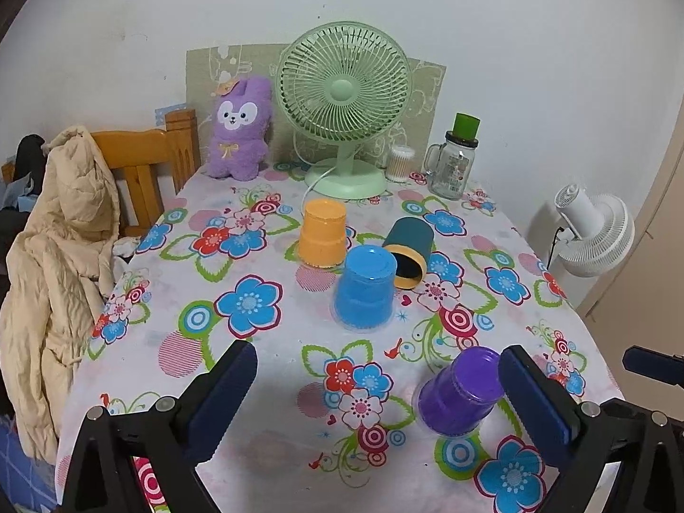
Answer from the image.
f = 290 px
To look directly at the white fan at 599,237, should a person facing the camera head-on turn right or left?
Left.

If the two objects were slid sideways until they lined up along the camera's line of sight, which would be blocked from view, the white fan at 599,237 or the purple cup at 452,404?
The white fan.

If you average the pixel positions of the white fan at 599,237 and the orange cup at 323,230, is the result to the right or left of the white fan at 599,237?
Left.

